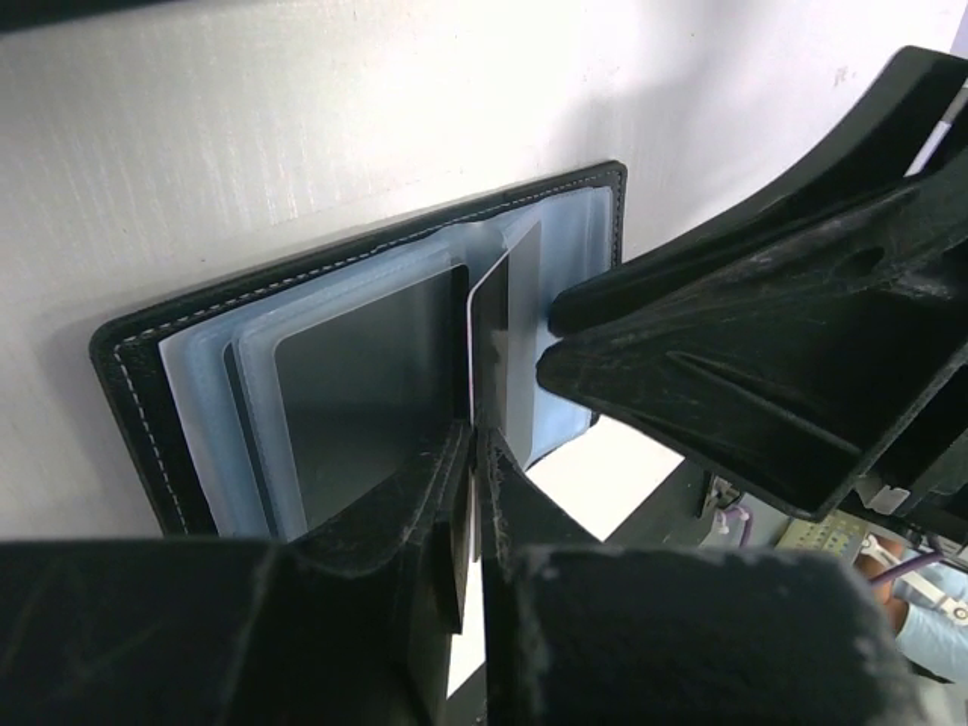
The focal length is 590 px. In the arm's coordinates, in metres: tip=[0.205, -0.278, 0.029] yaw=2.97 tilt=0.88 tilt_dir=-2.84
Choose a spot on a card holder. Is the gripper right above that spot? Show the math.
Card holder: pixel (274, 392)
Spot straight below the gripper: (438, 413)
Offset right in the picture ≈ -0.042 m
Offset up in the picture ≈ 0.027 m
Picture right, in the arm's axes = (cos(yaw), sin(yaw)) = (cos(2.97), sin(2.97)) = (-0.985, 0.171)
Picture up, in the arm's axes = (-sin(yaw), cos(yaw)) = (-0.171, -0.985)
Move = offset right × picture right + offset up × picture up = -0.042 × (-0.985, 0.171) + 0.027 × (-0.171, -0.985) = (0.037, -0.034) m
New position = tip + move = (0.205, -0.278) + (0.037, -0.034) = (0.242, -0.312) m
Distance to move = √(0.037² + (-0.034)²) = 0.050 m
Lined up (within 0.02 m)? 0.050 ≥ 0.02, so no
